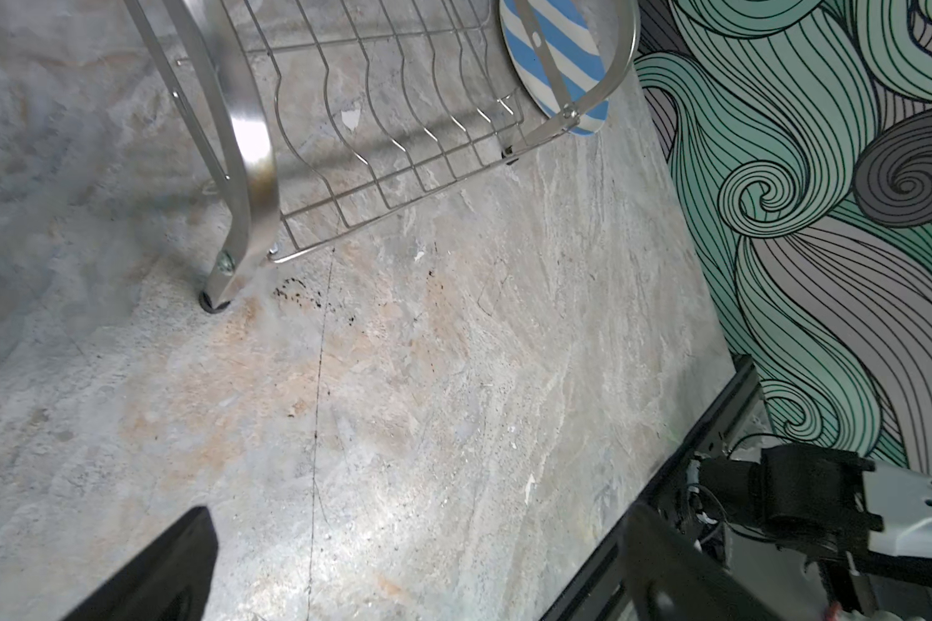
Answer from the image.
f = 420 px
Find: distance between gripper tips and the dish rack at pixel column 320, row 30. I need it in millimeters.
336 mm
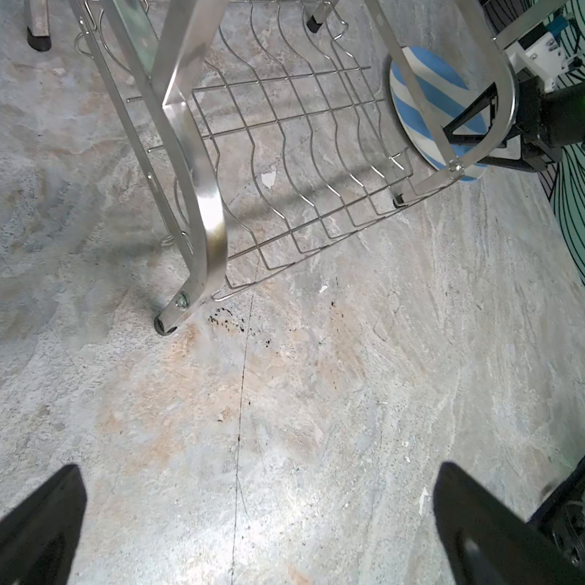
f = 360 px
Find: distance between gripper tips and the dish rack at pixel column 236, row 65. I need it in millimeters.
369 mm
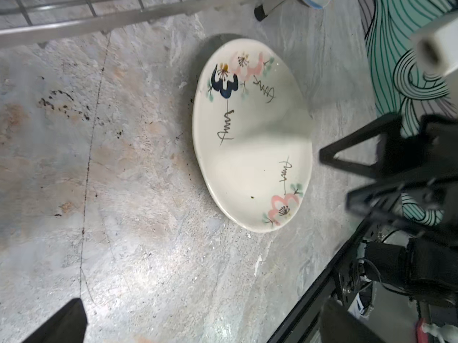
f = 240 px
Find: distance between gripper tips and the cream plate at pixel column 252, row 119. I need it in millimeters.
233 mm
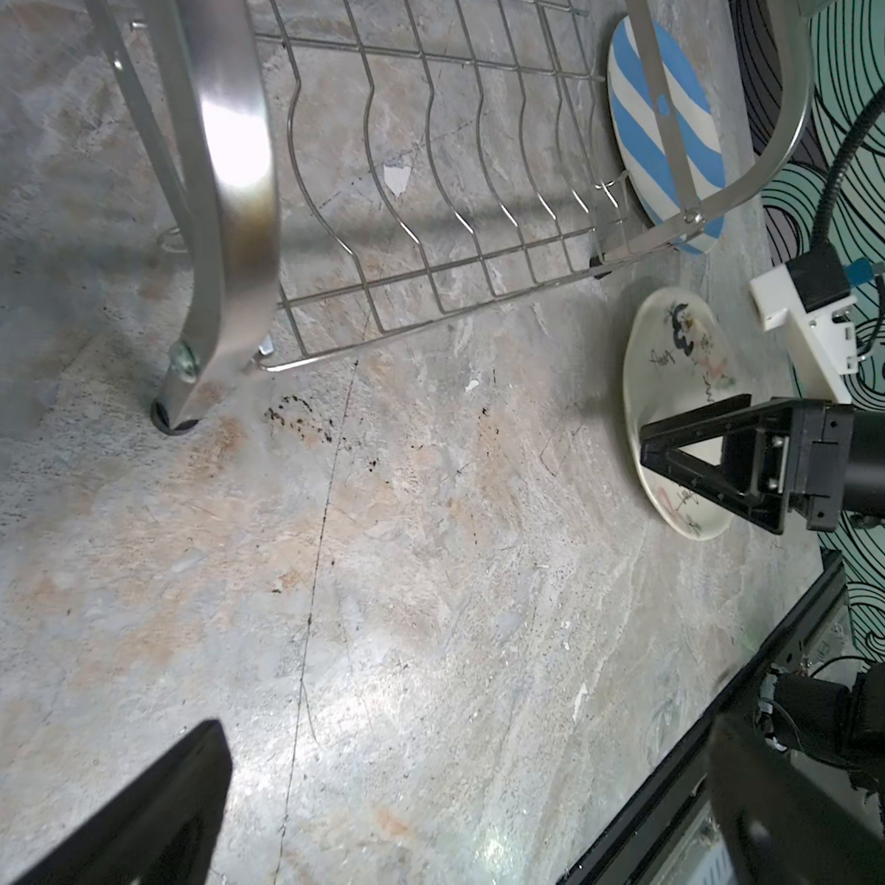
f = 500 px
Find: distance between gripper tips and the dish rack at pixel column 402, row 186. I need it in millimeters.
261 mm
